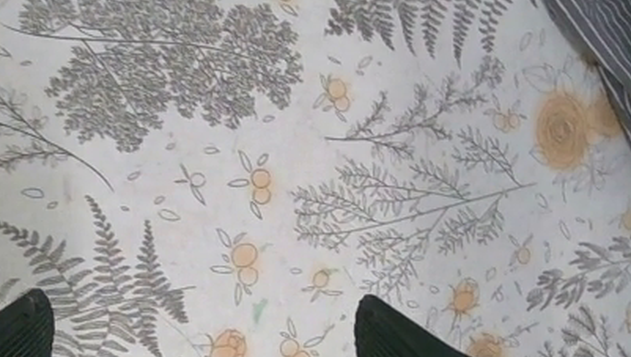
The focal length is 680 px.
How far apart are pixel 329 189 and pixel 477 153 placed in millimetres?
96

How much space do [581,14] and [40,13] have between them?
0.302 metres

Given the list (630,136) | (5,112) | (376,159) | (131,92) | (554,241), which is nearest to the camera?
(5,112)

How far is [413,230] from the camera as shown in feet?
1.189

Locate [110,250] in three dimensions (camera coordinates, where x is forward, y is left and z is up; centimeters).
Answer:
(28.1, 8.8, -3.1)

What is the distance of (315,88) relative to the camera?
13.22 inches

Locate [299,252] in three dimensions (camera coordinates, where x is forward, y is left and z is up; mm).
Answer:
(328, 8, -36)

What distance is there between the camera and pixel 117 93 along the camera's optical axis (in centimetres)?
28.6

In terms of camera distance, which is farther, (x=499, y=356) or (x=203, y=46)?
(x=499, y=356)

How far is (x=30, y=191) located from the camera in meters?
0.265

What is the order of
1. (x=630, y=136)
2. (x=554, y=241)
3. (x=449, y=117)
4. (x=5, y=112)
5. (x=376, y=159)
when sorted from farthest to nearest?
(x=630, y=136) > (x=554, y=241) > (x=449, y=117) > (x=376, y=159) > (x=5, y=112)

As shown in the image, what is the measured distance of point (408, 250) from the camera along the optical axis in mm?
360

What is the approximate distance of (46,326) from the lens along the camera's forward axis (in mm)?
132

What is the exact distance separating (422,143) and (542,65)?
9.7 centimetres

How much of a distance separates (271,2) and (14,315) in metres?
0.237

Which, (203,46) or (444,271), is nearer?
(203,46)

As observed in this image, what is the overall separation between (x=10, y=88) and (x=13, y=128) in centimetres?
1.6

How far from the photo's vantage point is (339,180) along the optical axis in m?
0.340

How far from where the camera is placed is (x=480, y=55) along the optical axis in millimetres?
390

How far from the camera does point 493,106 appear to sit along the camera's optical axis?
1.289 ft

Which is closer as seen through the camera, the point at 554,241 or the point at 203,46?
the point at 203,46

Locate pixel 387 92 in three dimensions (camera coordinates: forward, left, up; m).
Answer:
(0.357, -0.035, 0.044)

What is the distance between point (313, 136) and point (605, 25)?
0.679 ft
